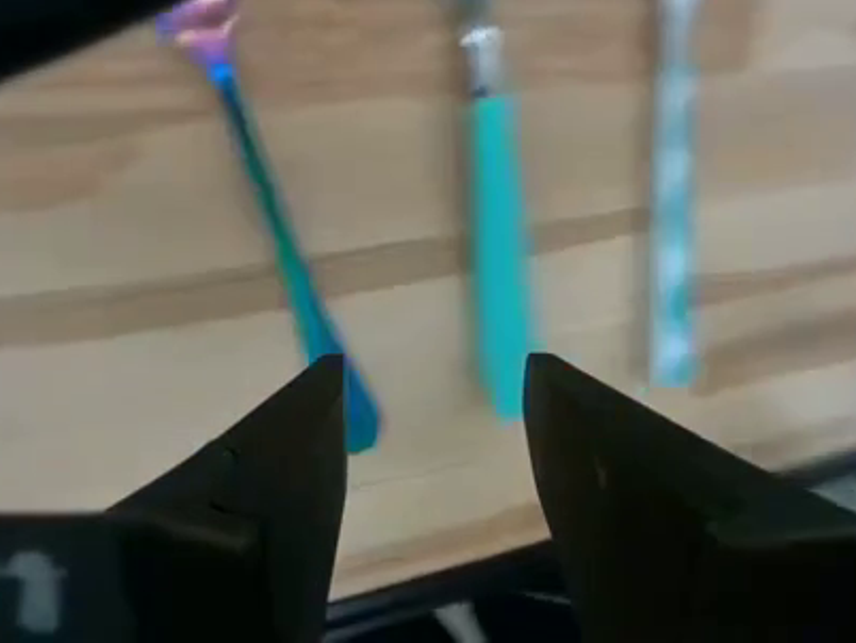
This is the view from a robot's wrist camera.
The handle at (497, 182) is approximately 1.8 centimeters in width.
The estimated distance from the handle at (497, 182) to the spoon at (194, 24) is 10.1 centimeters.
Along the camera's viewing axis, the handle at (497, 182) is 21.9 centimeters out.
